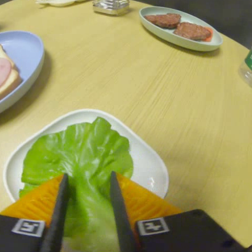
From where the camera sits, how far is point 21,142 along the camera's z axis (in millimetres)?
173

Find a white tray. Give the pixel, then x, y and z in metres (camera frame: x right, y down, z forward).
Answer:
[151,167], at (0.029, 0.051, 0.180)

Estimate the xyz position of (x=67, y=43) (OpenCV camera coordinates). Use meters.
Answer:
(-0.103, -0.176, 0.271)

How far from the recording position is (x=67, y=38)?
27.9cm

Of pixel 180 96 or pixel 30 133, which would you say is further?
pixel 180 96

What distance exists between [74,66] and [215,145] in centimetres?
24.8

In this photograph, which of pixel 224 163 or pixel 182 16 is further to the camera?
pixel 182 16

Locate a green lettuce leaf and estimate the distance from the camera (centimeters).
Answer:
(80, 160), 15.8 centimeters

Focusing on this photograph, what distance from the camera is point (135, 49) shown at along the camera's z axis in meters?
0.282

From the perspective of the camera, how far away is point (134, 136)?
0.192m

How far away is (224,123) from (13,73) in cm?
31.6

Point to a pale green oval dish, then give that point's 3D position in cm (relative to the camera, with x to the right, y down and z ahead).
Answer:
(177, 39), at (10.6, -17.8, 27.4)

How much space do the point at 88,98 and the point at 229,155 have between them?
0.217 m

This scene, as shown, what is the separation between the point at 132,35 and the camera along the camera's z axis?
0.304m

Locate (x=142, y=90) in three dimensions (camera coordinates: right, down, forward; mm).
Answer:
(25, -58, 239)

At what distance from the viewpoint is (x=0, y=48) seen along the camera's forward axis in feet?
0.673

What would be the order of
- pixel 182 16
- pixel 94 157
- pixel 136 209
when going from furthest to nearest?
pixel 182 16
pixel 94 157
pixel 136 209

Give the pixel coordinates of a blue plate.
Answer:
(26, 47)

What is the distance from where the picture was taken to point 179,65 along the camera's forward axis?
27.4 centimetres

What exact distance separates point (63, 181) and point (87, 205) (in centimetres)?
3.3

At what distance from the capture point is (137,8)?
1.282 feet
